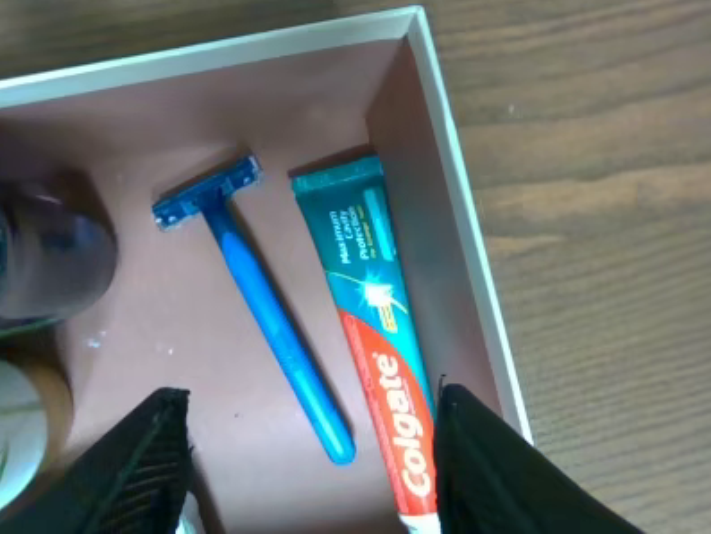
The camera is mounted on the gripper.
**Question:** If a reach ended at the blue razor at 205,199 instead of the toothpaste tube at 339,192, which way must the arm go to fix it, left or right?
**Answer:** right

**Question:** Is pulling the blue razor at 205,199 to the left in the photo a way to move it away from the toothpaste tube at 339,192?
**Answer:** yes

